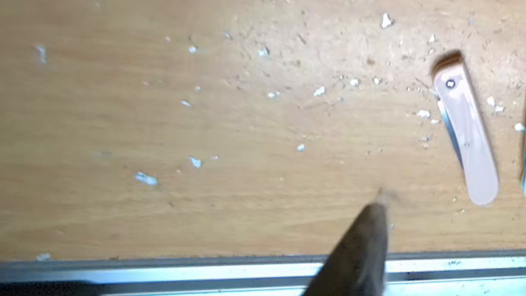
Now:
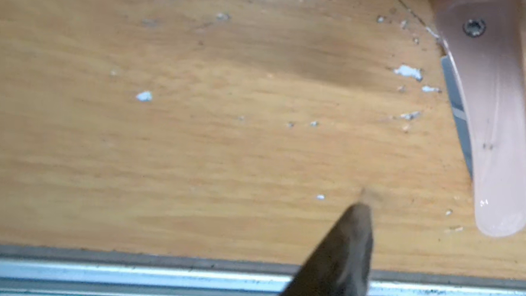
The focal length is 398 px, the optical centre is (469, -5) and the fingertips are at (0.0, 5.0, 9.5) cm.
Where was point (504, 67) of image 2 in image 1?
[468, 103]
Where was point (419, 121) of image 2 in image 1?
[431, 140]
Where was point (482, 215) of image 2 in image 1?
[473, 196]
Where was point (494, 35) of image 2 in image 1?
[461, 87]
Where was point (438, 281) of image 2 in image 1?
[455, 255]
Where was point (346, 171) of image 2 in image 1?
[396, 178]
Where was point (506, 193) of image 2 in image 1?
[482, 175]
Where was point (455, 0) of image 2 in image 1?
[441, 73]
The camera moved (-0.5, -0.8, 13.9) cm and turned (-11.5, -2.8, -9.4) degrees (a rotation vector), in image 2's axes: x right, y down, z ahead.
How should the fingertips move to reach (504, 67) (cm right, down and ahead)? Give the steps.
In image 1: (468, 103)
Lens distortion: small, but non-square pixels can throw off triangulation
Depth ≈ 11.1 cm
Right of the camera = (x - centre x) · depth / focal length = (504 - 469) · 11.1 / 398 = 1.0 cm
Down from the camera = (y - centre y) · depth / focal length = (67 - (-5)) · 11.1 / 398 = 2.0 cm
From the fingertips = (right, down, depth) - fingertips = (1.0, 2.0, 11.1) - (0.0, 5.0, 9.5) = (1.0, -3.0, 1.6) cm
Between the fingers? no
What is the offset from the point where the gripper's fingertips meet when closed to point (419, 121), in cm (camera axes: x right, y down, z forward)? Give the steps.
In image 1: (431, 140)
Lens distortion: small, but non-square pixels can throw off triangulation
Depth ≈ 13.0 cm
Right of the camera ≈ -1.6 cm
Down from the camera ≈ 3.9 cm
From the fingertips = (right, down, depth) - fingertips = (-1.6, 3.9, 13.0) - (0.0, 5.0, 9.5) = (-1.6, -1.1, 3.5) cm
Between the fingers? no
